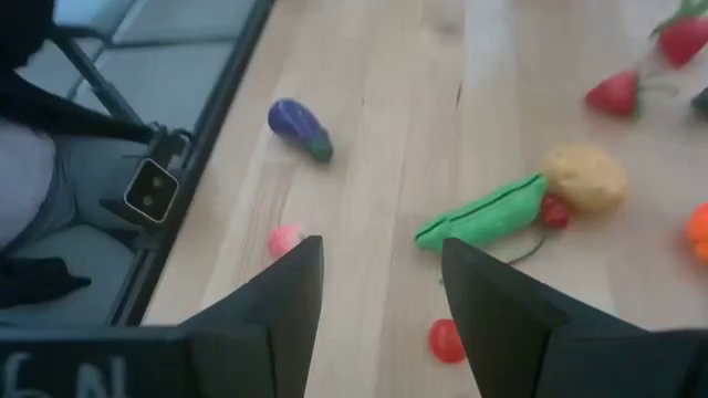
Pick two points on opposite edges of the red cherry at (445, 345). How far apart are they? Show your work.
Real size ≈ 2.6 cm
Opposite edges: (436, 321), (453, 363)
Apparent size = √((453 - 436)² + (363 - 321)²) = 45 px
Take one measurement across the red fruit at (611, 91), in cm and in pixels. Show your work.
Real size ≈ 2.7 cm
Opposite edges: (610, 113), (612, 77)
Apparent size = √((612 - 610)² + (113 - 77)²) = 36 px
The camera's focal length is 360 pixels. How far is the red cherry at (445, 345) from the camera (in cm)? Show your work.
Depth = focal length · real size / apparent size = 360 · 2.6 / 45 = 20.8 cm
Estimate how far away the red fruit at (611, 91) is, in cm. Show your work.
Depth = focal length · real size / apparent size = 360 · 2.7 / 36 = 27.0 cm
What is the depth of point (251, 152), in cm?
34.3
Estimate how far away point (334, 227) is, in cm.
28.6
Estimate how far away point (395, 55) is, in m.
0.368
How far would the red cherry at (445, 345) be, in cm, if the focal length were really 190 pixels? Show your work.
Depth = focal length · real size / apparent size = 190 · 2.6 / 45 = 11.0 cm
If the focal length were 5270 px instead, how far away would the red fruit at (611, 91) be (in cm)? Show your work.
Depth = focal length · real size / apparent size = 5270 · 2.7 / 36 = 395.3 cm
